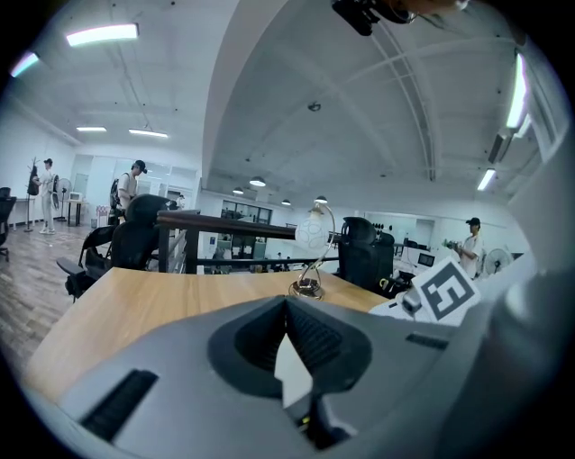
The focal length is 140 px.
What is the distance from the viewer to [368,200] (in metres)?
4.969

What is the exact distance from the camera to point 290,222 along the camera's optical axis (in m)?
6.952

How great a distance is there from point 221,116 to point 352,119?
258.0cm

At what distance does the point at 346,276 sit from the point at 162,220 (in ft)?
4.092

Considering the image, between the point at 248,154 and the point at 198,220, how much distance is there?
454.2 cm

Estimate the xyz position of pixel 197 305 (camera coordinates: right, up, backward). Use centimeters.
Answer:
(-27.7, -23.7, -34.2)

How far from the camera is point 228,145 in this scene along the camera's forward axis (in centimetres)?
365.6

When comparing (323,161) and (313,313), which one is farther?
(323,161)

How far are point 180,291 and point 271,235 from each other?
1.787ft

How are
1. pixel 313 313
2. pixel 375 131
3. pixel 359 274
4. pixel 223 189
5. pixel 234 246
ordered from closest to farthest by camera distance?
pixel 313 313, pixel 359 274, pixel 375 131, pixel 223 189, pixel 234 246

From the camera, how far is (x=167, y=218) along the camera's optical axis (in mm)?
499

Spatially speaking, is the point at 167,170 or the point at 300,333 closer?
the point at 300,333

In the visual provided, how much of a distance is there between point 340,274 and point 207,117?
2290 millimetres

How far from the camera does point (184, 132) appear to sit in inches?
101.97

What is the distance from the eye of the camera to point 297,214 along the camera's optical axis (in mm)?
7030

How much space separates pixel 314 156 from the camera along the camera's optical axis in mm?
4014

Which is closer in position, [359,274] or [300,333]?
[300,333]

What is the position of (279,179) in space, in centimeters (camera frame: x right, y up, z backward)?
(-36.8, 241.6, -629.3)

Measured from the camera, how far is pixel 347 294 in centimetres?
61.1

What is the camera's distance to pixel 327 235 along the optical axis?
508 mm

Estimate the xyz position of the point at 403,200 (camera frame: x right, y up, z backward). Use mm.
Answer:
(4270, 1083, -4058)

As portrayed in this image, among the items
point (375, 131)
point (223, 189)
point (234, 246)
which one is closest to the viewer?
point (375, 131)

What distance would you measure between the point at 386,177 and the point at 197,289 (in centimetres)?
609.9
